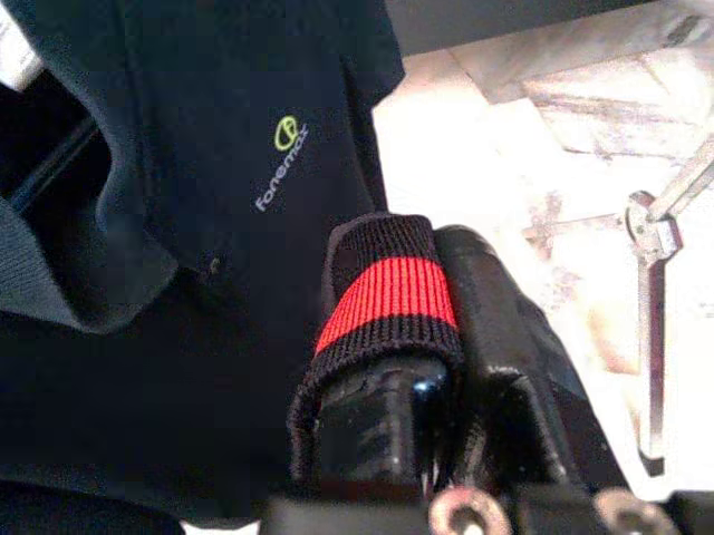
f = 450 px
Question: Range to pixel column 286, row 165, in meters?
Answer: 0.308 m

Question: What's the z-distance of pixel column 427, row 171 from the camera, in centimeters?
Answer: 99.5 cm

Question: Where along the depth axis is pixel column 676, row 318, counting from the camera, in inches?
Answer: 29.7 in

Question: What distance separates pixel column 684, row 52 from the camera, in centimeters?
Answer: 104.6 cm

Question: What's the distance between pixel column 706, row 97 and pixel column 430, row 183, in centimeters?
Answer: 63.0 cm

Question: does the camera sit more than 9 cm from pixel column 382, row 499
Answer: Nope

